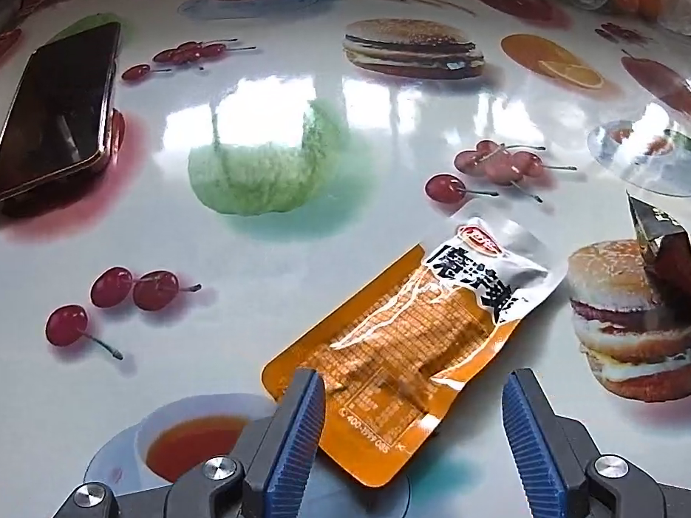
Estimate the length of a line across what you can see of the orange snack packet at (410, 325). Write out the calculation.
Real span ≈ 5.0 cm
Endpoints: (365, 286), (470, 378)
Span in pixels = sqrt((470 - 365)^2 + (378 - 286)^2) = 140 px
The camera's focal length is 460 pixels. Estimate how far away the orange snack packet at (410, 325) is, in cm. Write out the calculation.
Depth = focal length * real span / span in pixels = 460 * 5.0 / 140 = 16.4 cm
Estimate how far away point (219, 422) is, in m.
0.134
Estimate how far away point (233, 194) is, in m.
0.186
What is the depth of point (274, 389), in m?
0.136
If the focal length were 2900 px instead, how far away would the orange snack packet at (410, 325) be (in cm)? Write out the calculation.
Depth = focal length * real span / span in pixels = 2900 * 5.0 / 140 = 103.6 cm
